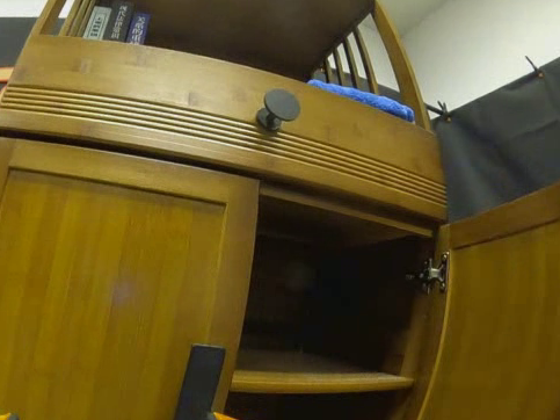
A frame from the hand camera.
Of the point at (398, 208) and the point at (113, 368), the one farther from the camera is the point at (398, 208).
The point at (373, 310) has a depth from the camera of 0.58 meters.
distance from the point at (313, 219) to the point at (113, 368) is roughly 0.32 meters
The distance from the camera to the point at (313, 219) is 0.49 meters.
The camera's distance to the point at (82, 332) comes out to 0.27 meters.
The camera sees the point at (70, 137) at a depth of 0.31 meters.
